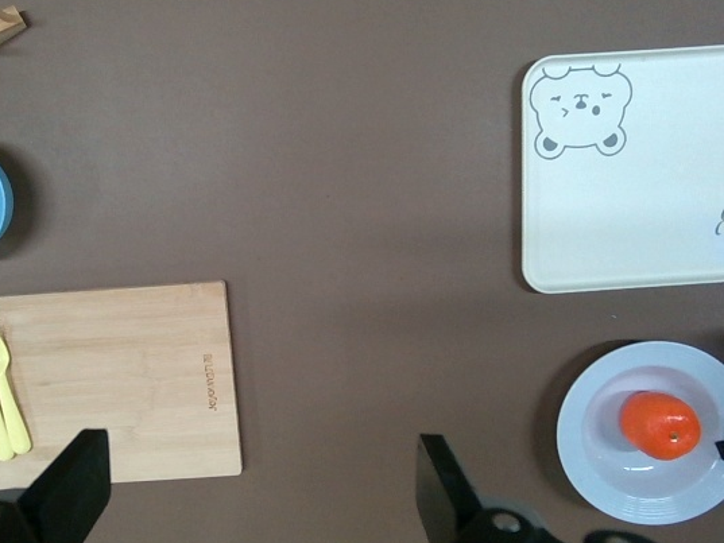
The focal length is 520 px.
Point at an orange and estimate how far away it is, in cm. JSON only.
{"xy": [657, 426], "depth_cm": 59.2}
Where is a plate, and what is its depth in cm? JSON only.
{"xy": [596, 454], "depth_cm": 63.5}
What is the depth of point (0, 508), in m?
0.108
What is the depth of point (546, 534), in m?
0.106
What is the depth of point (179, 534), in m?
0.656
